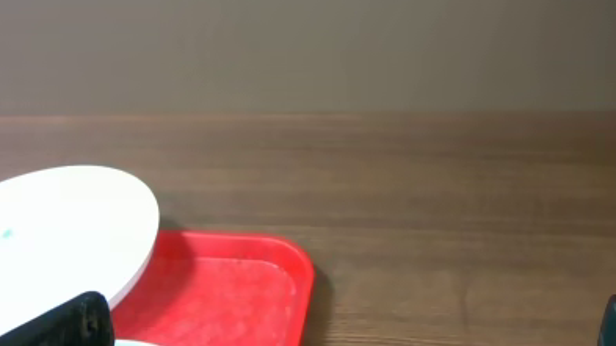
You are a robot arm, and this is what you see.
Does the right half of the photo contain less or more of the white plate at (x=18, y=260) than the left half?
less
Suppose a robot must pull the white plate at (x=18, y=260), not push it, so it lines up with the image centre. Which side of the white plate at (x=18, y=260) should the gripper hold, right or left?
right
